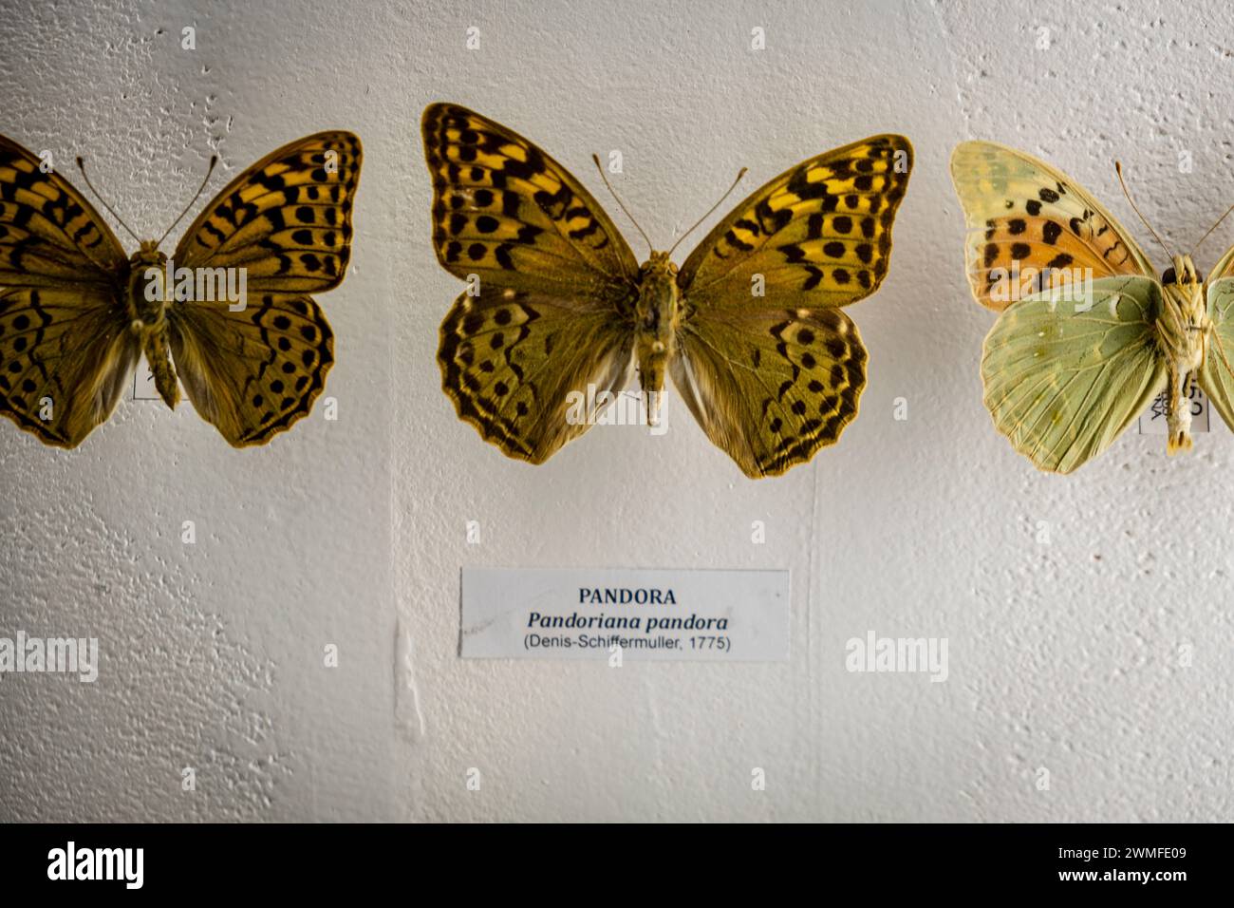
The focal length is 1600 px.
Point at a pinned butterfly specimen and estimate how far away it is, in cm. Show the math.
Pixel: (655, 308)
Opposite edges: (440, 263), (870, 293)
Apparent span = √((870 − 440)² + (293 − 263)²) = 431 px
Actual span ≈ 6.2 cm
Distance from the camera = focal length × actual span / apparent span = 1600 × 6.2 / 431 = 23.0 cm
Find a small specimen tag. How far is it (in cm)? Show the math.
Pixel: (625, 615)
Opposite edges: (464, 613), (788, 615)
Apparent span = √((788 − 464)² + (615 − 613)²) = 324 px
Actual span ≈ 5.0 cm
Distance from the camera = focal length × actual span / apparent span = 1600 × 5.0 / 324 = 24.7 cm
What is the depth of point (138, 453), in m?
0.250
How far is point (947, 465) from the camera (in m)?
0.250
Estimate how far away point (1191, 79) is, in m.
0.253
